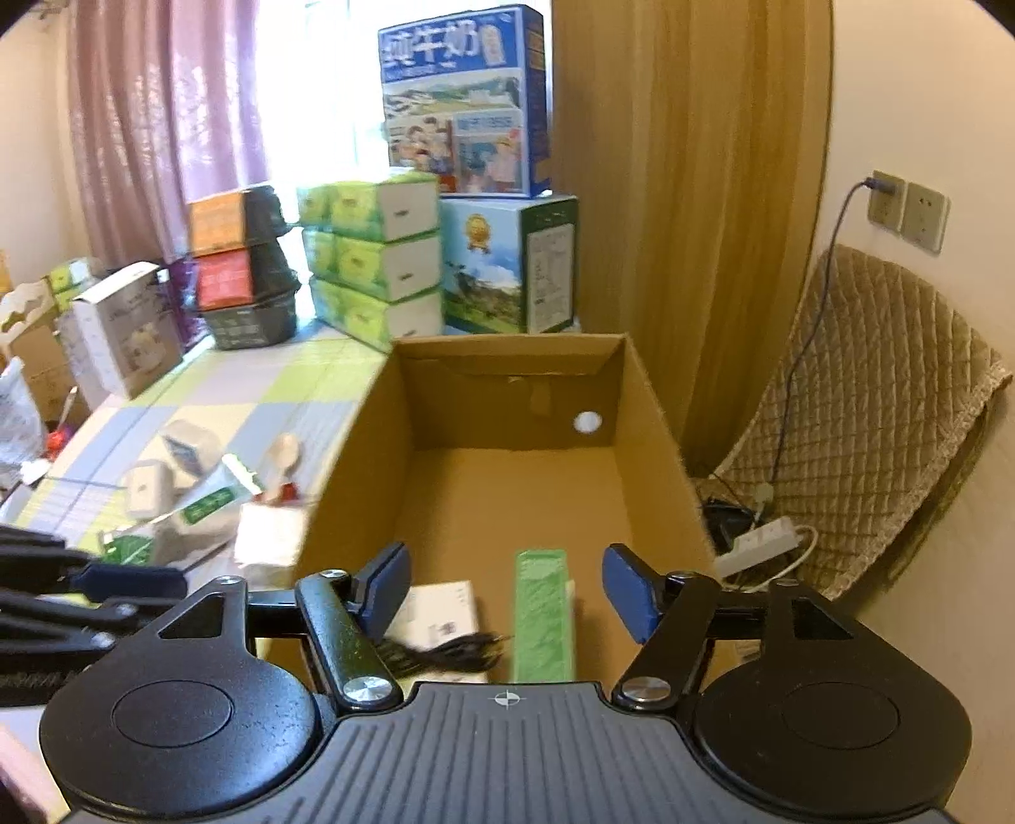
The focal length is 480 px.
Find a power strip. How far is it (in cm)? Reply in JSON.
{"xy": [761, 539], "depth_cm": 66.7}
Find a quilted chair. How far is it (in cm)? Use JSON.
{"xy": [875, 405], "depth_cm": 51.4}
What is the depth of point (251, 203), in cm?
57.0
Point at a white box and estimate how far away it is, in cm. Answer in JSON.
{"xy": [438, 611], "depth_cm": 31.5}
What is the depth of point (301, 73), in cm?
121.8
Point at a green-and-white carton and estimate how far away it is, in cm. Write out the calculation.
Location: (543, 608)
Opposite edges: (513, 617), (574, 615)
Apparent span = sqrt((574 - 513)**2 + (617 - 615)**2) = 61 px
Real span ~ 3.4 cm
Distance from the camera = focal length * real span / apparent span = 480 * 3.4 / 61 = 26.8 cm
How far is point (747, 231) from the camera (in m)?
0.699
